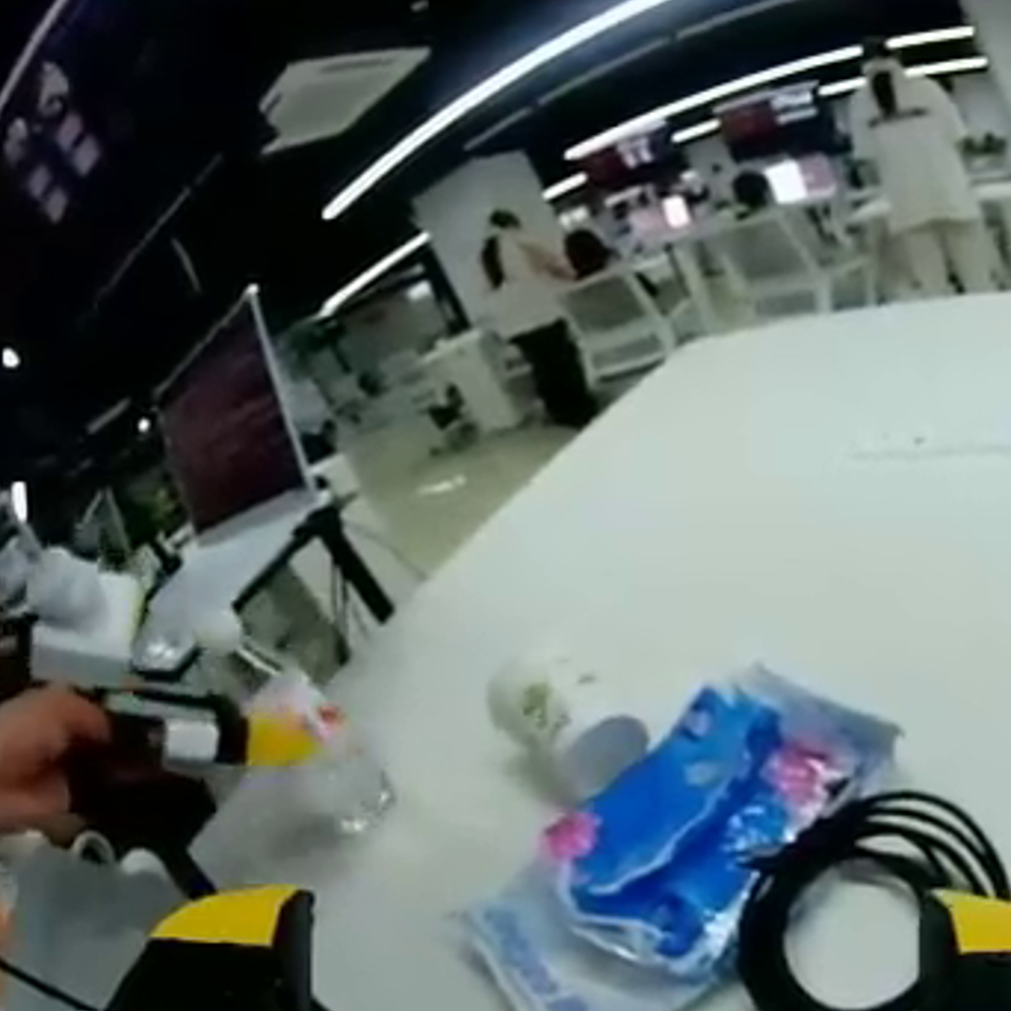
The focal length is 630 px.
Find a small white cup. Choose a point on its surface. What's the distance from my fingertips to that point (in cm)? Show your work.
Where the fingertips would meet: at (650, 857), depth ~ 12.8 cm
Small white cup: at (548, 696), depth ~ 34.0 cm
Forward = object depth - fingertip depth = 34.0 - 12.8 = 21.2 cm
Right of the fingertips ~ -3.8 cm
Down from the fingertips ~ -0.4 cm
Total distance = sqrt(forward**2 + right**2 + down**2) = sqrt(21.2**2 + (-3.8)**2 + (-0.4)**2) = 21.5 cm
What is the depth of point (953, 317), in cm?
76.4
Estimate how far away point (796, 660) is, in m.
0.365
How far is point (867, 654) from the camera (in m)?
0.344
